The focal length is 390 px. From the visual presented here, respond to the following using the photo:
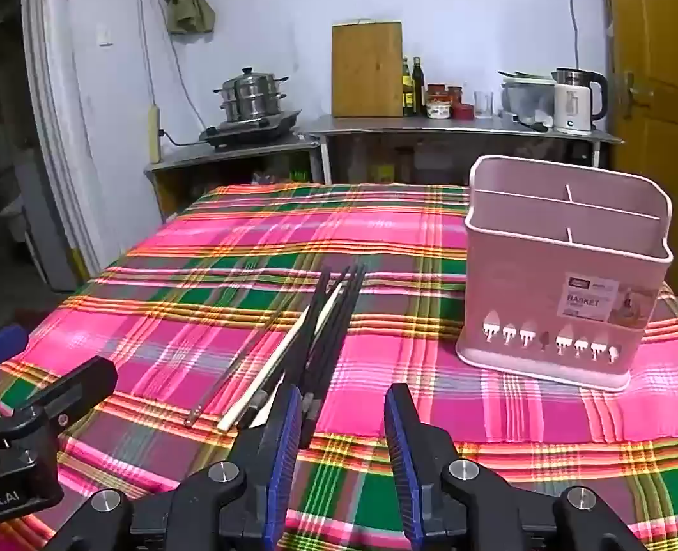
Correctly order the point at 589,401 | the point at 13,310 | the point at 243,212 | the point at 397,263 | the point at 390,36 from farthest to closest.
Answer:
the point at 13,310 > the point at 390,36 > the point at 243,212 > the point at 397,263 > the point at 589,401

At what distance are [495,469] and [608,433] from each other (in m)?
0.086

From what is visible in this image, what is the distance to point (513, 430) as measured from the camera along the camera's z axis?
0.220 meters

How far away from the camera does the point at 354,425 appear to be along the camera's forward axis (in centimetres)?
24.5

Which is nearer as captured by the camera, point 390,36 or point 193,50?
point 390,36

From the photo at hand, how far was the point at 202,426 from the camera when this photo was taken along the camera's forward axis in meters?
0.254

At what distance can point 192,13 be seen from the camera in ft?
4.703

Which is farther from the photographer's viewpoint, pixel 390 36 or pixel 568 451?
pixel 390 36

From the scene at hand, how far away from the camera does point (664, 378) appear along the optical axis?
0.221 metres

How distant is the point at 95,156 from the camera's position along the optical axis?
117.9 centimetres

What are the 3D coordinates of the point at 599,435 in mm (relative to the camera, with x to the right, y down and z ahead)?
(170, 102, 200)

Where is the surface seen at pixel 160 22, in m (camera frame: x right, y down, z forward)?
(-0.773, -1.119, 1.329)

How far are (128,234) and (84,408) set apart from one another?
58.95 inches

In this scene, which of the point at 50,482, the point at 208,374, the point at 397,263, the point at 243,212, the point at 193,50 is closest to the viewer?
the point at 50,482

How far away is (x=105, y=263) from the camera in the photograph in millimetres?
1342

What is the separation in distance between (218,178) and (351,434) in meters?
1.534

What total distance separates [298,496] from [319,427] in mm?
54

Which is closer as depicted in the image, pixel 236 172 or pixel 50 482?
pixel 50 482

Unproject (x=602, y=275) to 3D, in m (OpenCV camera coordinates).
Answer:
(0.164, -0.002, 0.207)

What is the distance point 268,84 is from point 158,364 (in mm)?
1387

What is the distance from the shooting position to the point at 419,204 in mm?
603

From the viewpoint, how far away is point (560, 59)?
135.9cm

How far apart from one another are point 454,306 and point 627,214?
18.0 cm
